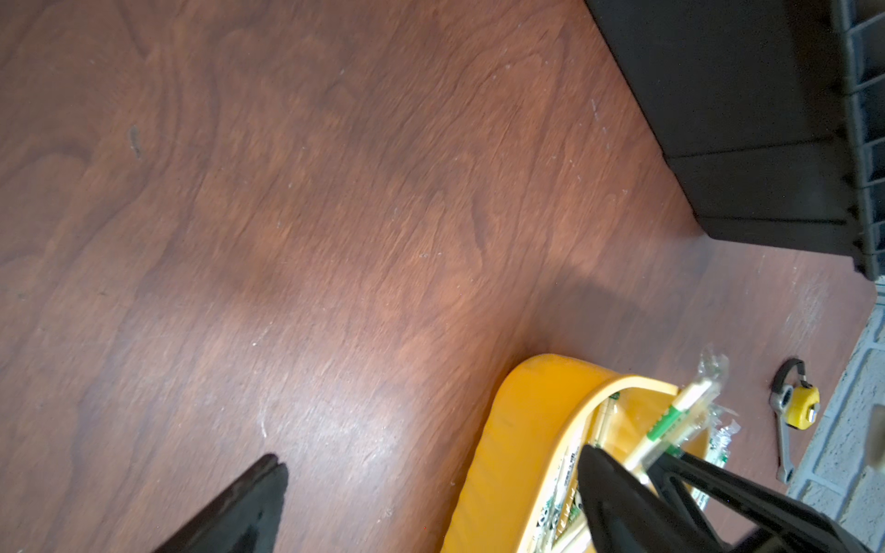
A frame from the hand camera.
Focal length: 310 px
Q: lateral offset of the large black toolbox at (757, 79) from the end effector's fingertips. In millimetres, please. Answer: 163 millimetres to the right
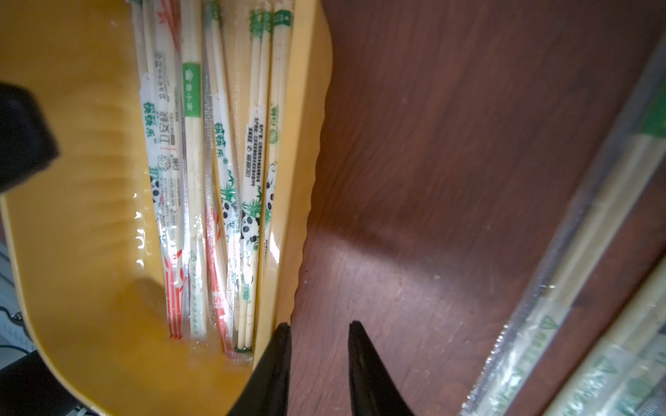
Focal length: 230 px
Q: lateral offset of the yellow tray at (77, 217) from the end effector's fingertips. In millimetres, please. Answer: 157 millimetres to the left
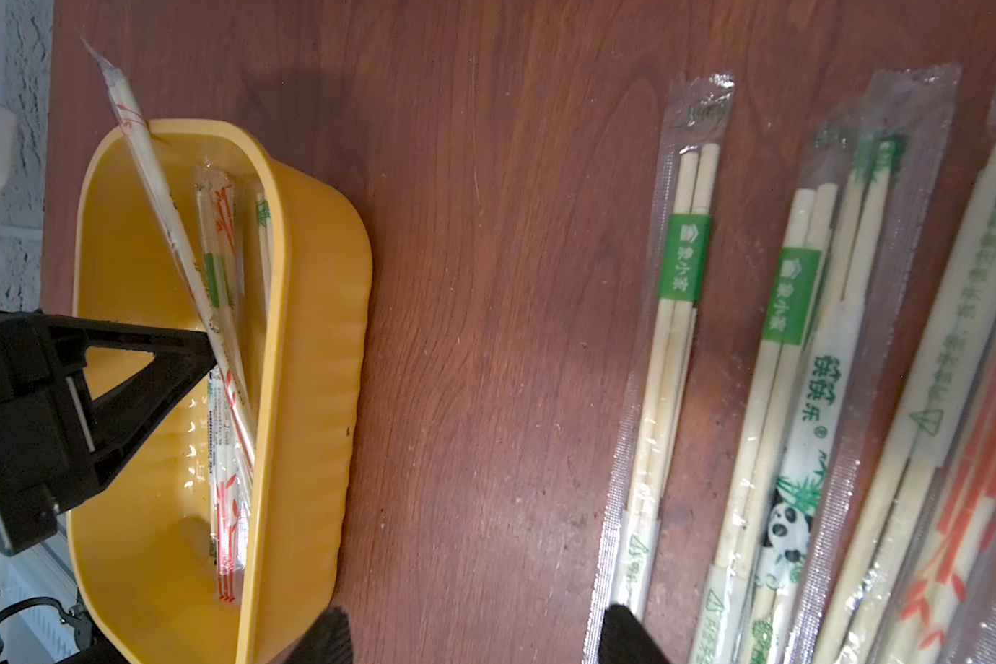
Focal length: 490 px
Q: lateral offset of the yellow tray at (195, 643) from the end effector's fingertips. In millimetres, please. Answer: 153 millimetres to the left
